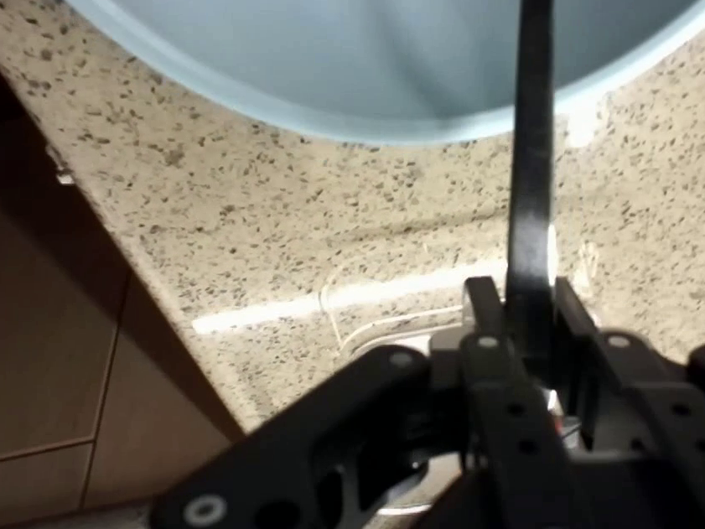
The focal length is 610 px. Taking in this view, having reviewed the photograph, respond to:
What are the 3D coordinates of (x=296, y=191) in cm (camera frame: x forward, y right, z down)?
(27.6, -2.4, -3.2)

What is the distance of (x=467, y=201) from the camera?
28.9cm

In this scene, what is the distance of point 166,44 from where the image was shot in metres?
0.15

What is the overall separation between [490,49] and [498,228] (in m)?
0.14

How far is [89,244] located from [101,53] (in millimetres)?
641

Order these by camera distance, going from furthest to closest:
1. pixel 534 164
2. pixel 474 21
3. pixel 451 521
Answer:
pixel 474 21, pixel 534 164, pixel 451 521

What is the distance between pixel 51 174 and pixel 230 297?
2.429ft

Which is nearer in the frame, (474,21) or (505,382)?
(505,382)

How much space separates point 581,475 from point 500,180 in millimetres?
209

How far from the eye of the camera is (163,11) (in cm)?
15.1

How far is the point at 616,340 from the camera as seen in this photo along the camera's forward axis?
12.5 centimetres

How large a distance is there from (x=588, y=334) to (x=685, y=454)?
0.05 m

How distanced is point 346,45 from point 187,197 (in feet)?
0.40

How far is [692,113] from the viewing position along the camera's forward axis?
0.26 metres

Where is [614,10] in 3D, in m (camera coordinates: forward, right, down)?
(0.170, 0.075, -0.073)

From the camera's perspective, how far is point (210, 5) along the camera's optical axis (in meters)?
0.16

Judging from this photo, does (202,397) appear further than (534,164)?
Yes

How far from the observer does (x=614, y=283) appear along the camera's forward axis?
346 mm

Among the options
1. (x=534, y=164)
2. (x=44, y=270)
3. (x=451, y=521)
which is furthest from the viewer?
(x=44, y=270)

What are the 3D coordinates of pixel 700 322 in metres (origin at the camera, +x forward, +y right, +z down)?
(0.385, 0.228, 0.038)

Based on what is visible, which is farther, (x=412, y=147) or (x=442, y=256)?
(x=442, y=256)

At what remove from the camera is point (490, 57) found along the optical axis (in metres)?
0.18

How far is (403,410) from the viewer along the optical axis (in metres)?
0.12
